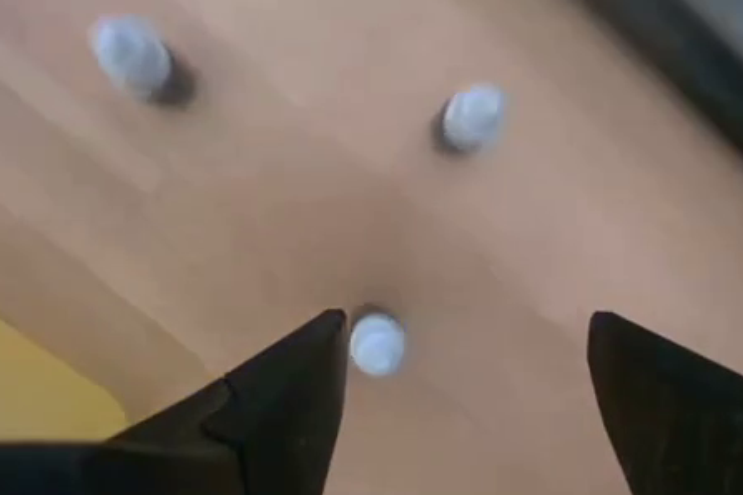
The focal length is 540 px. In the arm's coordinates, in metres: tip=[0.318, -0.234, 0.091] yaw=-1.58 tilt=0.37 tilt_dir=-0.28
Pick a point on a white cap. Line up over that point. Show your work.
White cap: pixel (376, 346)
Where the gripper would land: (417, 307)
Gap right in the picture ≈ -0.017 m
Gap up in the picture ≈ -0.009 m
Picture right, in the arm's axes = (cos(yaw), sin(yaw)) = (cos(-1.58), sin(-1.58)) = (-0.009, -1.000)
Picture up, in the arm's axes = (-sin(yaw), cos(yaw)) = (1.000, -0.009)
Move = gap right × picture right + gap up × picture up = -0.017 × (-0.009, -1.000) + (-0.009) × (1.000, -0.009) = (-0.009, 0.017) m
Target = tip + move = (0.318, -0.234) + (-0.009, 0.017) = (0.309, -0.217) m
Length of the move = √((-0.009)² + 0.017²) = 0.019 m
Lined up before moving (within 0.02 m)? 0.019 < 0.02, so yes
